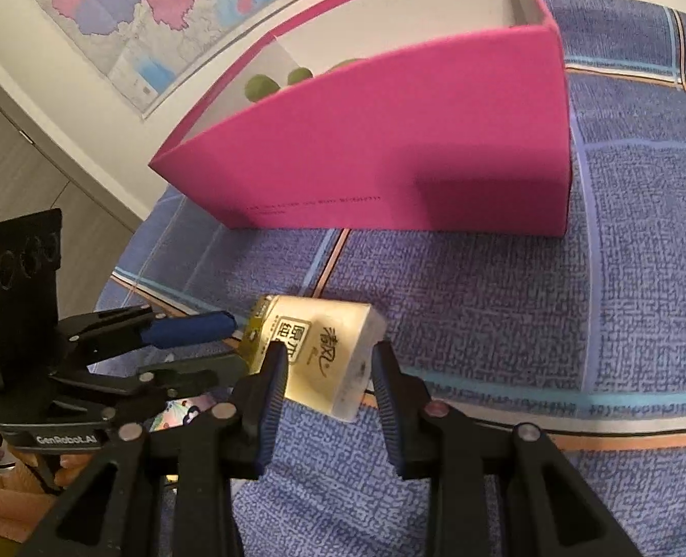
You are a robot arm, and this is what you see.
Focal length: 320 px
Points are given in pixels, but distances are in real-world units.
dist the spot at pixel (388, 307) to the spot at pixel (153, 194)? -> 127.9 cm
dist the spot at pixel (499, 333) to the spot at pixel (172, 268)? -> 33.4 cm
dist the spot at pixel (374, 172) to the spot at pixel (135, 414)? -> 15.3 cm
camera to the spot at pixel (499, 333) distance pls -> 12.4 cm
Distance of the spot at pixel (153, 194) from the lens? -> 109.2 cm
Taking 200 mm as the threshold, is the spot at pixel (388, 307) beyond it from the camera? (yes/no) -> no
